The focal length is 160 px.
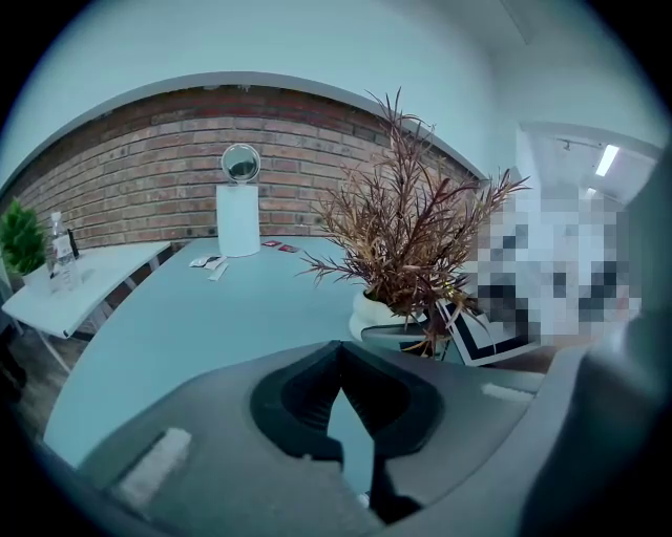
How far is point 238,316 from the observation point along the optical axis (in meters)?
0.233

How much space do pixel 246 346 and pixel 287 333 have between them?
6.2 centimetres

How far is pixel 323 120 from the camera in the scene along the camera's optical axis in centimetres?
55.5

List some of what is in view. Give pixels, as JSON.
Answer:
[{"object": "plant", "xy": [403, 236]}]

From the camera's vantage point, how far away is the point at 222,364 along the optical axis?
153 mm

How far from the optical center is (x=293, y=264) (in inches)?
17.33

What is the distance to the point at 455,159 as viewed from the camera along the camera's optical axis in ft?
2.827

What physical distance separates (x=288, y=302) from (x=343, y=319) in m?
0.108

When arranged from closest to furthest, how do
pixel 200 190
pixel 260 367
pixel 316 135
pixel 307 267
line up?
pixel 260 367, pixel 307 267, pixel 200 190, pixel 316 135

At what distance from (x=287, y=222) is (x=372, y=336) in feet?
2.149

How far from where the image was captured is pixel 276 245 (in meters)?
0.570

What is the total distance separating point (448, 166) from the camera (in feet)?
2.945

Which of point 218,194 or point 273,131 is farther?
point 273,131

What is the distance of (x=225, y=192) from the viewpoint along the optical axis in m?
0.367

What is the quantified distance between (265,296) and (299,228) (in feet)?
1.621

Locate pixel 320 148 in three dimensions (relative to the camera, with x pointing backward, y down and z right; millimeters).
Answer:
(-610, -528, -73)

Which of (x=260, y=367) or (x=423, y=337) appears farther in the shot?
(x=423, y=337)

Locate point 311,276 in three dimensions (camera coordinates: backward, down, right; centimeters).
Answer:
(-39.0, 2.5, -6.4)
